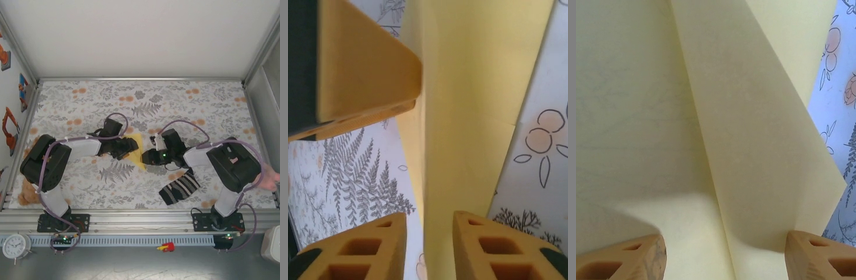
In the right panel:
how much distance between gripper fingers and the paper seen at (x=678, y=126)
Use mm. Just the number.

47

